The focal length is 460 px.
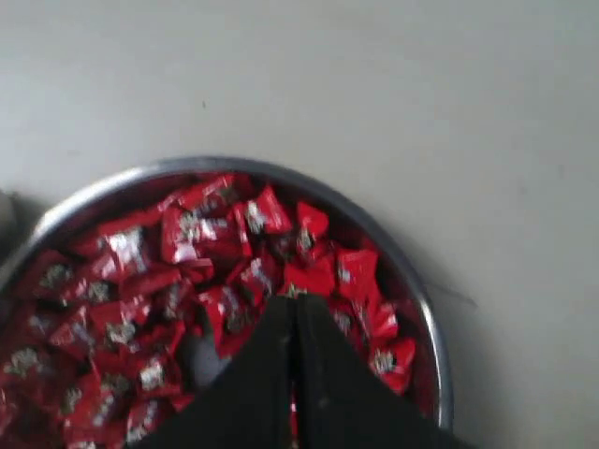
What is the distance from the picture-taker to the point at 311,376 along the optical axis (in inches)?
3.14

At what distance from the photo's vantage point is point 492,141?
0.905ft

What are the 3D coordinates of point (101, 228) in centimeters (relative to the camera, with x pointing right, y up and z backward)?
(-10.5, -1.3, -24.8)

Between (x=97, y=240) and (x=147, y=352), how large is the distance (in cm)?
6.4

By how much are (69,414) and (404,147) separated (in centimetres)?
23.1

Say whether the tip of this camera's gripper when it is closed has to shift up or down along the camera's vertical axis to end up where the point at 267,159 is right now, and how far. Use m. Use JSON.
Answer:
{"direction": "up", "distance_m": 0.059}

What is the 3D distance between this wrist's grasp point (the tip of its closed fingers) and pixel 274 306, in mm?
16

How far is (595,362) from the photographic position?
24.6 centimetres

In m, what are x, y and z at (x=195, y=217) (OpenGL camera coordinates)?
(-0.054, -0.007, -0.239)

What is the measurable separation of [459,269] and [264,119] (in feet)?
0.474

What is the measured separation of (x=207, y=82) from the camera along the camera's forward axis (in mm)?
292

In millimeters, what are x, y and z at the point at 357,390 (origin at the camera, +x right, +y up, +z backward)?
(9, -30, -74)

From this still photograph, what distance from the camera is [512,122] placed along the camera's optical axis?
27.8 centimetres

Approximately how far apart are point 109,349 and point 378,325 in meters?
0.139

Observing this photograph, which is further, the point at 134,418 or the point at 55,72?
the point at 55,72

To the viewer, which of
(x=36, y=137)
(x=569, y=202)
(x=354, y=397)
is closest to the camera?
(x=354, y=397)

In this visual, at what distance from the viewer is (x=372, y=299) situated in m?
0.234

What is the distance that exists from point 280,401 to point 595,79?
300 millimetres

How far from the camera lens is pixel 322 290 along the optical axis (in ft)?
0.794

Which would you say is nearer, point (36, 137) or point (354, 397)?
point (354, 397)

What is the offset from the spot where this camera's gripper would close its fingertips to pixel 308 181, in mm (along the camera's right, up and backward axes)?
(6, 44, -116)

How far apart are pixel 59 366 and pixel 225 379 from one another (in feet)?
0.653

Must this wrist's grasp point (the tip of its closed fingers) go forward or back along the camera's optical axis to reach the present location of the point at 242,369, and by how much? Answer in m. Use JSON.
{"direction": "back", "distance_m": 0.040}

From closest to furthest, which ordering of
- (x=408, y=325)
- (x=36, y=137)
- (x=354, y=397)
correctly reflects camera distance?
(x=354, y=397)
(x=408, y=325)
(x=36, y=137)

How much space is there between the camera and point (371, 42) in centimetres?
29.4

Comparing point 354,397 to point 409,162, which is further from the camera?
point 409,162

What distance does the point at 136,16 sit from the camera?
1.001ft
